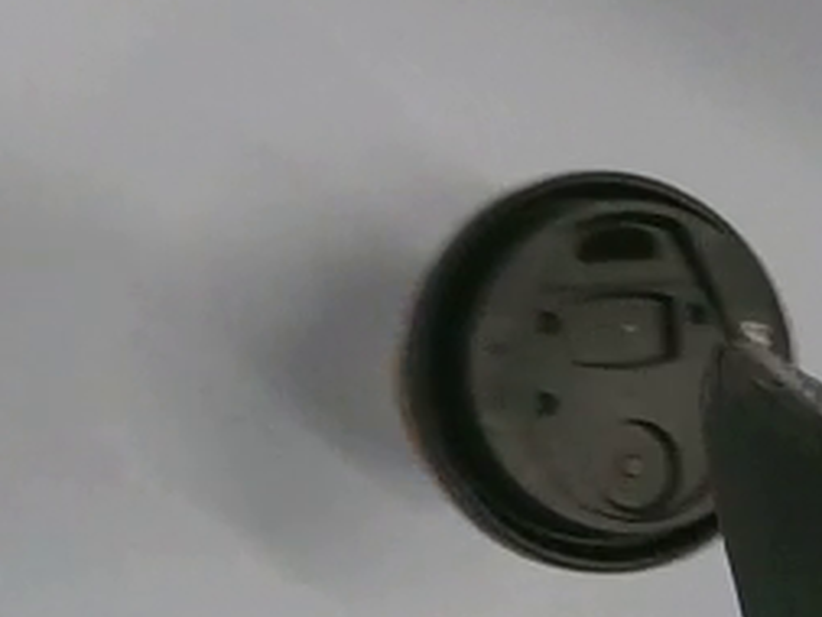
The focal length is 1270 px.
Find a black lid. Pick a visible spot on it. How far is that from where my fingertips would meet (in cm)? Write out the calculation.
Where the fingertips would meet: at (330, 382), depth ≈ 14.9 cm
Black lid: at (576, 316), depth ≈ 26.7 cm
Forward = object depth - fingertip depth = 26.7 - 14.9 = 11.8 cm
Right of the fingertips ≈ 5.0 cm
Down from the fingertips ≈ 0.0 cm
Distance = √(forward² + right² + down²) = √(11.8² + 5.0² + 0.0²) = 12.8 cm
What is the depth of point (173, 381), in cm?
35.4
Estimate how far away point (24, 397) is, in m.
0.347
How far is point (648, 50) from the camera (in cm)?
39.2
